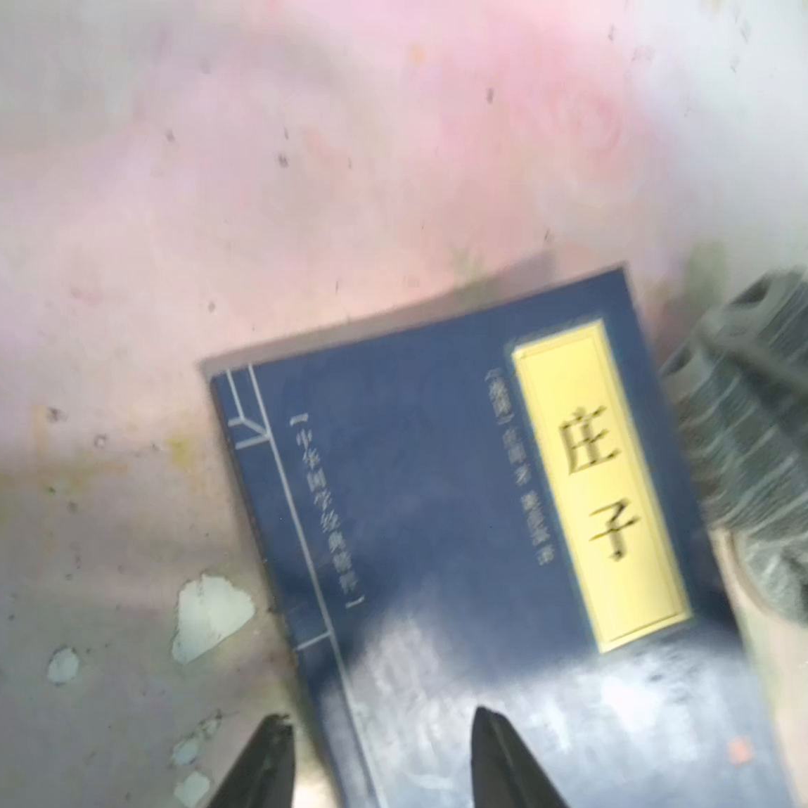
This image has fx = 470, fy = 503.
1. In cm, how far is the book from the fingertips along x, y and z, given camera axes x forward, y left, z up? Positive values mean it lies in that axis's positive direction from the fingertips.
[3.5, -2.5, 3.4]
